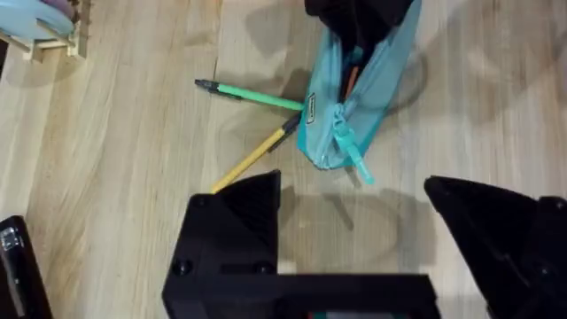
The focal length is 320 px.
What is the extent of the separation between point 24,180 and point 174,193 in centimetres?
21.0

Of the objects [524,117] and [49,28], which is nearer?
[524,117]

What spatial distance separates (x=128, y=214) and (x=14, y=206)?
0.529ft

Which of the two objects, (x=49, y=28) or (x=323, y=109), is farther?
(x=49, y=28)

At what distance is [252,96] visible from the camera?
39.4cm

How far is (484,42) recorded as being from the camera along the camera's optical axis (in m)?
0.378

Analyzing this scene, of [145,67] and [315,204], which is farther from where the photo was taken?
[145,67]

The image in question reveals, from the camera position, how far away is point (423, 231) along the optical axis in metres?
0.348

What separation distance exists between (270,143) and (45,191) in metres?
0.300

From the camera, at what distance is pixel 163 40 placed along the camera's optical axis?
435 mm

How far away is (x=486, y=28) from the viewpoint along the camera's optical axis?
381 mm

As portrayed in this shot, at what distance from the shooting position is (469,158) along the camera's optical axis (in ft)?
1.167

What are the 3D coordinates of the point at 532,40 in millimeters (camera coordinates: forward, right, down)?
(372, 290, -141)

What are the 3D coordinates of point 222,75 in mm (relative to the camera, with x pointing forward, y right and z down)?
(413, -74, -112)

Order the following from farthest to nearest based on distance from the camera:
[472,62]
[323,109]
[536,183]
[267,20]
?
[267,20] → [472,62] → [536,183] → [323,109]

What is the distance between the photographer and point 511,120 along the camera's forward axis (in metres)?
0.358

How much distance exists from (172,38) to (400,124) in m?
0.314

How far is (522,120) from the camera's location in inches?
14.03

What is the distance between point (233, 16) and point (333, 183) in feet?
0.842

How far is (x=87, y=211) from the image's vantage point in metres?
0.404

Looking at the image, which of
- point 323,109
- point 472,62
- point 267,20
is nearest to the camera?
point 323,109

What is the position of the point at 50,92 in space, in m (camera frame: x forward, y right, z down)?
(0.444, -0.316, -0.097)

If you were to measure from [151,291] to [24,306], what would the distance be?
0.484 ft
